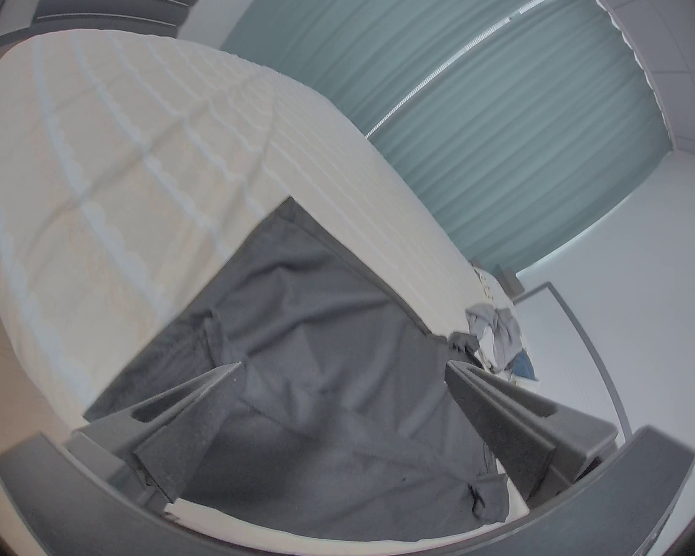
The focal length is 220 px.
The spot at (196, 81) has a depth from the camera of 247 millimeters.
In camera coordinates, the spot at (256, 314) has a depth of 167 millimeters.
Taking depth into account, the spot at (428, 162) and the spot at (298, 325) are 1618 millimeters apart.
Weighing the spot at (473, 262) against the spot at (437, 131) for camera distance, the nearer is the spot at (437, 131).
The distance of the spot at (196, 81) from the spot at (256, 314) is about 433 millimeters.
The depth of the spot at (428, 162) is 1398 millimeters.
Along the camera's viewing axis, the spot at (298, 325) is 189 millimeters out.
The straight-line distance between the spot at (497, 113) and the spot at (473, 262) is 1158 millimeters.
